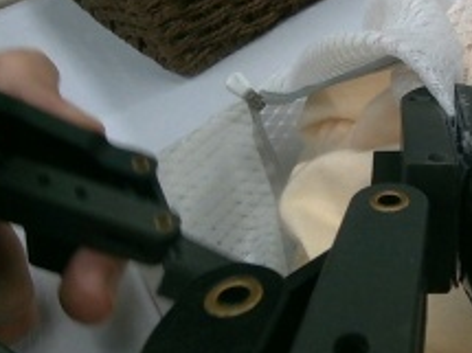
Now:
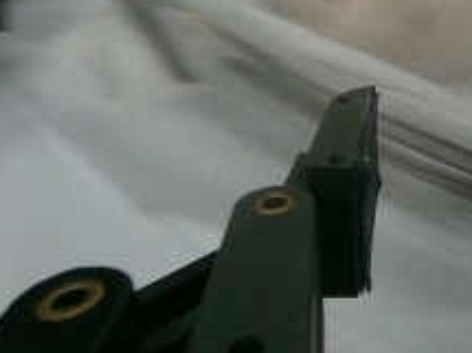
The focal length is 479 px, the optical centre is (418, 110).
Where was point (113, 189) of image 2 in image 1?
hidden
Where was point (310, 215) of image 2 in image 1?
on the gripper
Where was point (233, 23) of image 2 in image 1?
hidden
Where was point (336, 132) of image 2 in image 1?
on the gripper
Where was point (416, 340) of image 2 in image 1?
out of view
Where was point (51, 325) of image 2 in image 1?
on the gripper
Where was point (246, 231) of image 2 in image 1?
on the gripper
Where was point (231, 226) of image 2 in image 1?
on the gripper
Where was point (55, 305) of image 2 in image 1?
on the gripper
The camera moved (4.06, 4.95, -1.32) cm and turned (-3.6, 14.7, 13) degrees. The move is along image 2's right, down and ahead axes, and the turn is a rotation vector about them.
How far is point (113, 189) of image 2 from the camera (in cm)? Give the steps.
In image 1: hidden, so can't triangulate
Depth by eye ~ 18.2 cm
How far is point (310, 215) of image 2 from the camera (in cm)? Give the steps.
In image 1: it moves with the camera, so can't triangulate
Depth by eye ~ 6.8 cm
